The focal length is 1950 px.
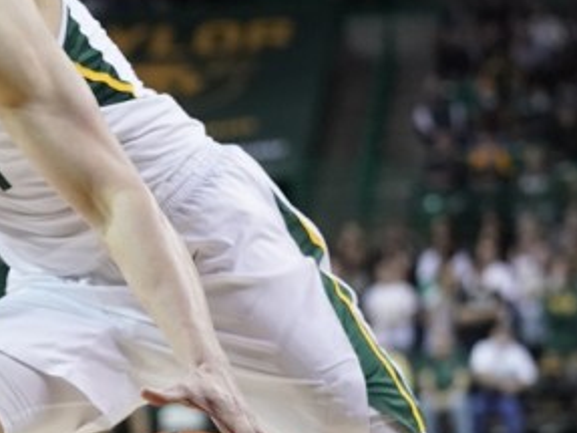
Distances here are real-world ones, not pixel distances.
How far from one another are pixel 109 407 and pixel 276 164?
16084 mm

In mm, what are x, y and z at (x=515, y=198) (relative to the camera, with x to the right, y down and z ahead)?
(2108, -168, 18500)

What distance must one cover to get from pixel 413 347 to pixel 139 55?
6763 millimetres

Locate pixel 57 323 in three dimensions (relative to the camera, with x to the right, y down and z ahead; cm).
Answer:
(-47, 22, 398)

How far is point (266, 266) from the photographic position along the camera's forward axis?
4.03 meters

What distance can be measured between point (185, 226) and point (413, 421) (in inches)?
24.6

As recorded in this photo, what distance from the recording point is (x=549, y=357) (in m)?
16.7

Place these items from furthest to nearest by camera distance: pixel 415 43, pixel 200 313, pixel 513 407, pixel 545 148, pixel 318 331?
pixel 415 43
pixel 545 148
pixel 513 407
pixel 318 331
pixel 200 313

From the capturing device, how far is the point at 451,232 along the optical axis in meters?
18.2

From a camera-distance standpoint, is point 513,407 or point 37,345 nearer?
point 37,345

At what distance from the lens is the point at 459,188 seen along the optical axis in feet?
61.5

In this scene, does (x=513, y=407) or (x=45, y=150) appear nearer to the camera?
(x=45, y=150)

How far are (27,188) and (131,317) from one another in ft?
1.12

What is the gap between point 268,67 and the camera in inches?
870

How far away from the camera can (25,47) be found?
11.4ft

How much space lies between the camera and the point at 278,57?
22.2 metres

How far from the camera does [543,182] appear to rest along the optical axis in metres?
18.5

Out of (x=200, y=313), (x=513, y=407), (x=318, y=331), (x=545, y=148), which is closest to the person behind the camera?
(x=200, y=313)

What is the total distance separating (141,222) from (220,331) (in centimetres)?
60

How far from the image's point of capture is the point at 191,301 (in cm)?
342

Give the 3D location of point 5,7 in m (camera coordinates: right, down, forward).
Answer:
(-0.52, -0.39, 3.57)

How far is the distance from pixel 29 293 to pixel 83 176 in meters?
0.71
